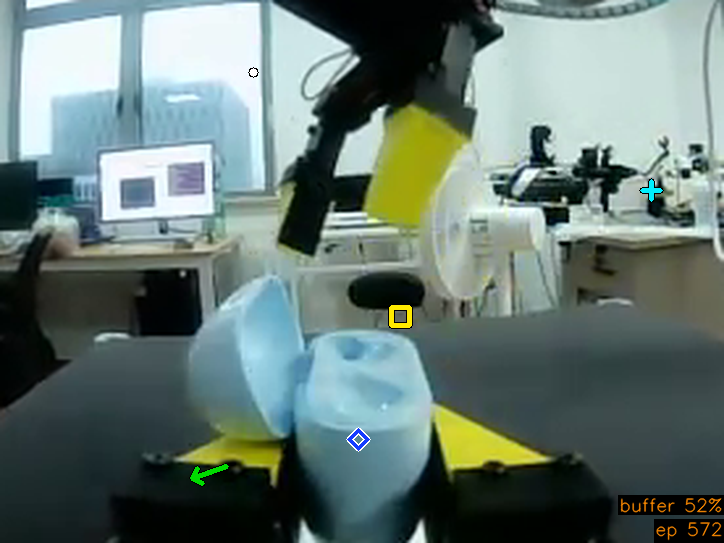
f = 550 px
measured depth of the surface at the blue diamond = 10 centimeters
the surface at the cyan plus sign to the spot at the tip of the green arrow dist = 263 centimeters
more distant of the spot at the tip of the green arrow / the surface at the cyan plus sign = the surface at the cyan plus sign
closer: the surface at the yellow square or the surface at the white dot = the surface at the yellow square
